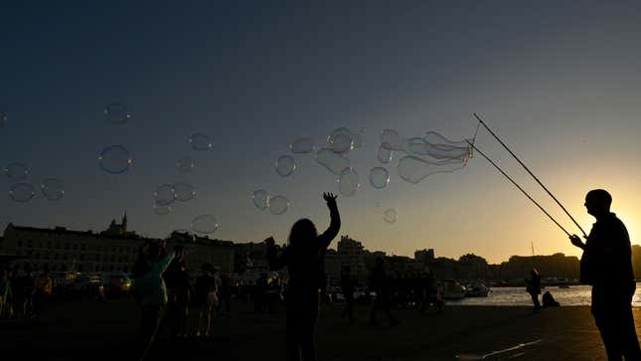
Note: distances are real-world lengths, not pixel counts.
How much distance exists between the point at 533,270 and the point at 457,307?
4624 millimetres

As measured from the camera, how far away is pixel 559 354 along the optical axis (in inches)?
279

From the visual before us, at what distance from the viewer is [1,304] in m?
14.4

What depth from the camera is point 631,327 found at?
13.9ft

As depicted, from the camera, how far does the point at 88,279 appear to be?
41.1 meters

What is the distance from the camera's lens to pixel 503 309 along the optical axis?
18578mm

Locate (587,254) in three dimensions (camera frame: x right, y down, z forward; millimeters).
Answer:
(2881, 793, 4629)

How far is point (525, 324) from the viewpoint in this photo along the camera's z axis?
40.0ft

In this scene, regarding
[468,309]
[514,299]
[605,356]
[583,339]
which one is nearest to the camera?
[605,356]

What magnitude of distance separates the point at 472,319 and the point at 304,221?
1171cm

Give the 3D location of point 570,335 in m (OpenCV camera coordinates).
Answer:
(5.49, 3.40, 9.42)

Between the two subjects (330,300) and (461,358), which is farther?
(330,300)

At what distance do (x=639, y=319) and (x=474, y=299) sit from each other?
6759 centimetres

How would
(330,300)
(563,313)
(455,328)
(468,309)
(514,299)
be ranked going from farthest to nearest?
(514,299) > (330,300) > (468,309) > (563,313) > (455,328)

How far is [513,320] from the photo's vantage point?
44.2ft

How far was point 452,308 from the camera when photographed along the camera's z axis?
21.3m

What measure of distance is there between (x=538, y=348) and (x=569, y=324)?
4.95 meters

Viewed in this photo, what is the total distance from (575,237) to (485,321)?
29.9 ft

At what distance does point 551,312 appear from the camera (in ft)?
52.5

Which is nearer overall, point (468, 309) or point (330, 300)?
point (468, 309)

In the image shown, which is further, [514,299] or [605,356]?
[514,299]

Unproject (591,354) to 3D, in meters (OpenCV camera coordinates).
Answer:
(4.38, 2.81, 6.94)

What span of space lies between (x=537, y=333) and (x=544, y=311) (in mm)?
7769
